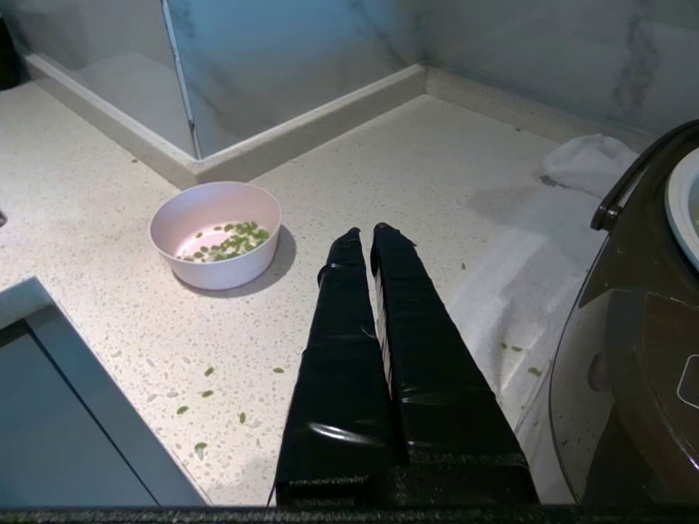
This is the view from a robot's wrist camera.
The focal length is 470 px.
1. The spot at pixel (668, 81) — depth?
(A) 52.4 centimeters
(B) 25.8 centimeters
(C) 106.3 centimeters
A
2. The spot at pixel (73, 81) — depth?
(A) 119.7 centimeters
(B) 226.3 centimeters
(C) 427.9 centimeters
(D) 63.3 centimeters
D
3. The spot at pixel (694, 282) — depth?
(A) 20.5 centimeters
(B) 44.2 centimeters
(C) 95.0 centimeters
A
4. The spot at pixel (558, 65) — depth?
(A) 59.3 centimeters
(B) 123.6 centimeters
A
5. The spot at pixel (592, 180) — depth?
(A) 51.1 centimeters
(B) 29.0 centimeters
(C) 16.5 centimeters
A
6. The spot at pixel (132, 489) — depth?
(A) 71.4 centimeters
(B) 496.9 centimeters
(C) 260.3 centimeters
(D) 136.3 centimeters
A
